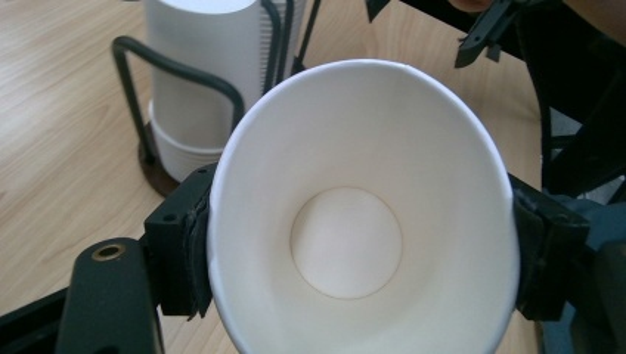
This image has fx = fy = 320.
The cup near (362,221) is how far from the camera? Roughly is fine.

12 cm

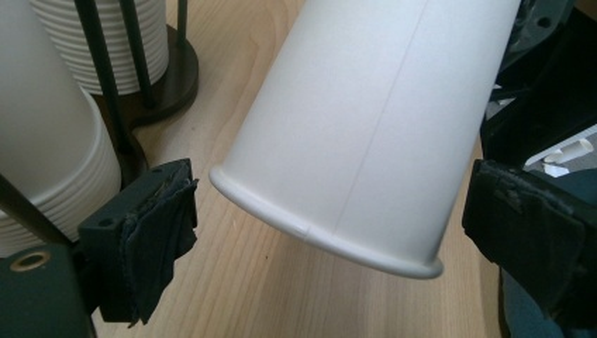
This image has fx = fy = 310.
The spot at pixel (256,51) is how far from the camera? Roughly is fine.

28 cm

